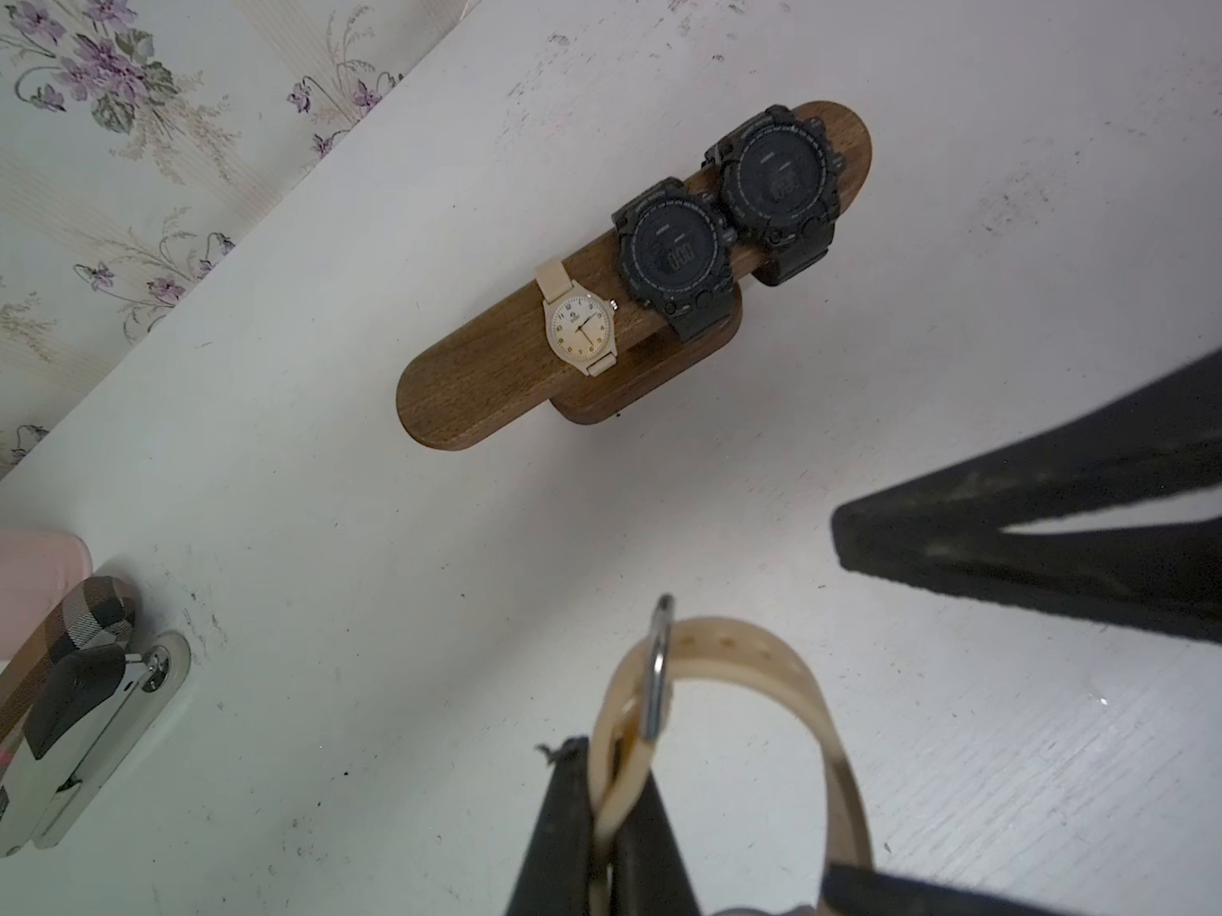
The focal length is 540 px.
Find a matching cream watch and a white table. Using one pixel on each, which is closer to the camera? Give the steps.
Matching cream watch: pixel (582, 326), depth ≈ 25.1 cm
White table: pixel (344, 526), depth ≈ 36.6 cm
Compare the depths: 25.1 < 36.6
Closer to the camera: matching cream watch
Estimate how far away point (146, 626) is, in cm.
39.1
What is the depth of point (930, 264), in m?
0.30
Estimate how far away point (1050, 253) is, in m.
0.29
